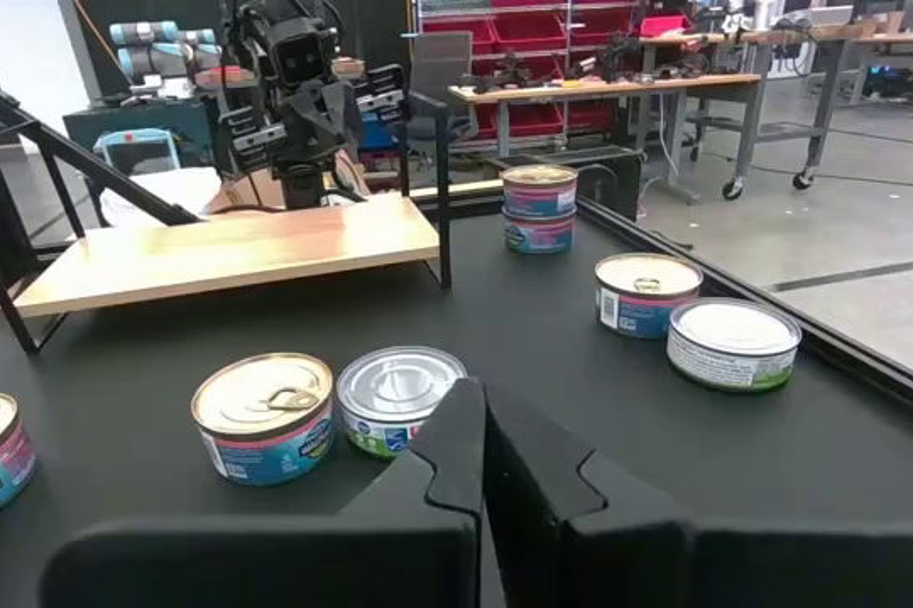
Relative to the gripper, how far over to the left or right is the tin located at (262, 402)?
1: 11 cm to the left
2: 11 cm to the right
1
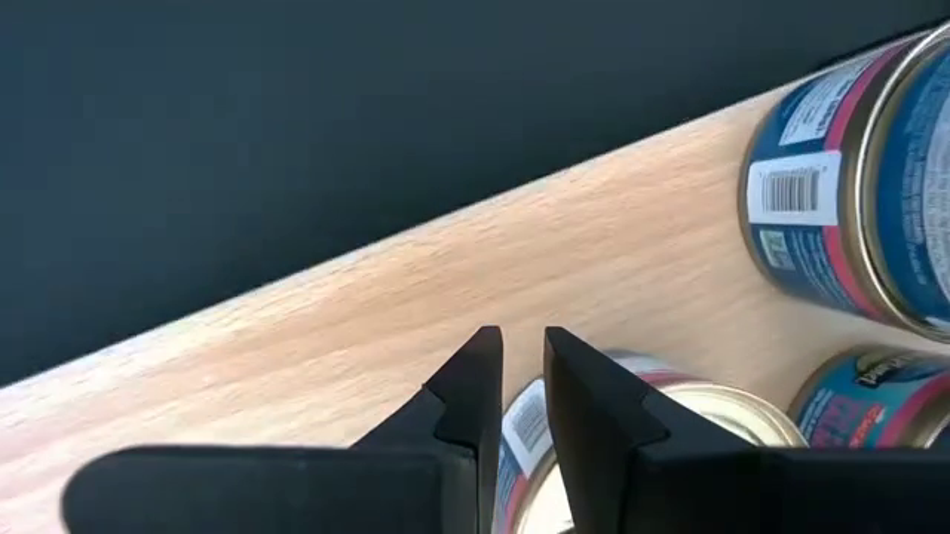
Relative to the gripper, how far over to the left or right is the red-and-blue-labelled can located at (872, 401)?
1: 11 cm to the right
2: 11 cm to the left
1
